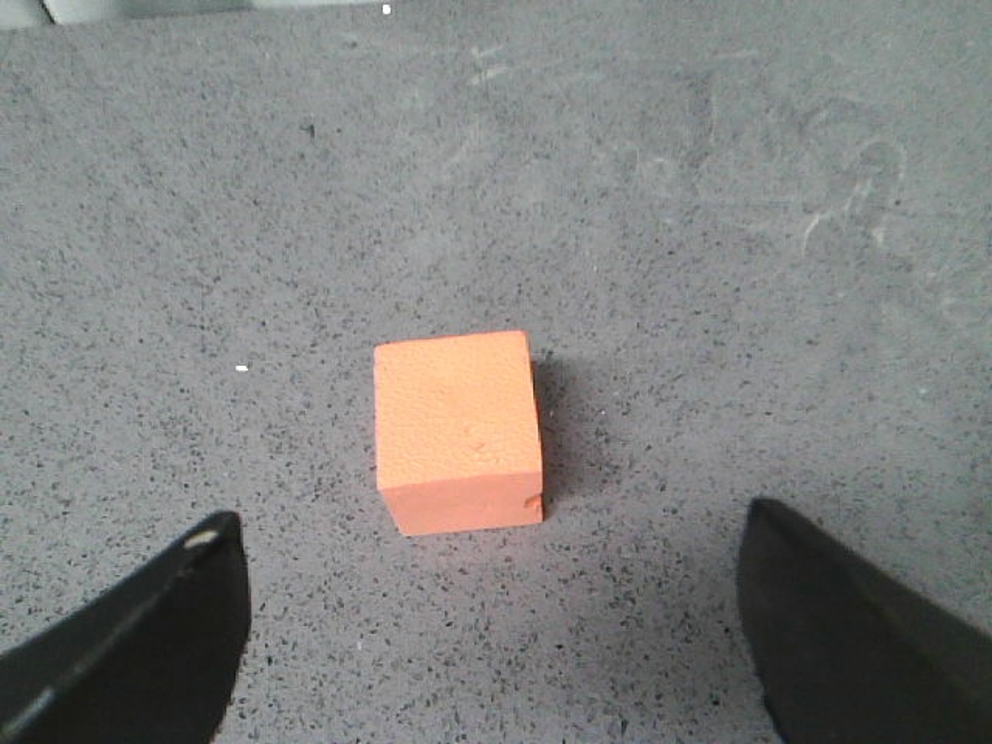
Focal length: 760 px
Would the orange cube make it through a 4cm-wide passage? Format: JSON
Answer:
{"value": false}
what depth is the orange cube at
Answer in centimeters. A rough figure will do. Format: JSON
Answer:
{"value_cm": 28}
